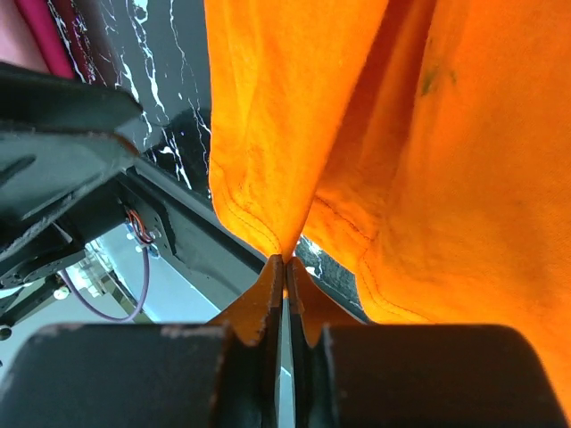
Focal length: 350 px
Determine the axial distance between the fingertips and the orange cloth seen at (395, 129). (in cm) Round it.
2 centimeters
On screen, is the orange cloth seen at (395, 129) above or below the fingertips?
above
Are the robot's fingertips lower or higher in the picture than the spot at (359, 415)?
higher
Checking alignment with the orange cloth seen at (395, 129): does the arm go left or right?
right
